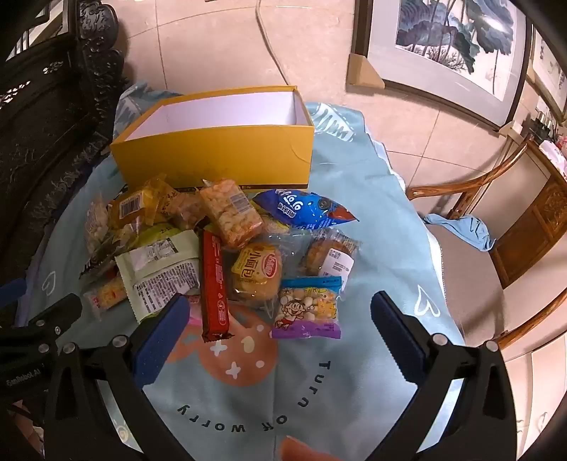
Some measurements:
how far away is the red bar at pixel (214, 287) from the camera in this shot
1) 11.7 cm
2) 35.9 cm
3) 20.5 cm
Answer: 3
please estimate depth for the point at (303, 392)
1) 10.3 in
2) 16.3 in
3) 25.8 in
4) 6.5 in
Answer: 4
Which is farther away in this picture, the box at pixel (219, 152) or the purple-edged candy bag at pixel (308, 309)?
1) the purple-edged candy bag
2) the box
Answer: 2
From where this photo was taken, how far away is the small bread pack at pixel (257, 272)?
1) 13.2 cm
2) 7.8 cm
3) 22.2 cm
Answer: 3
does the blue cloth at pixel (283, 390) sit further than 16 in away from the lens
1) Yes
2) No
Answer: 2
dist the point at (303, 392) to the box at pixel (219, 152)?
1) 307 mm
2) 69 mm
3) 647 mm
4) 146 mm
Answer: 1
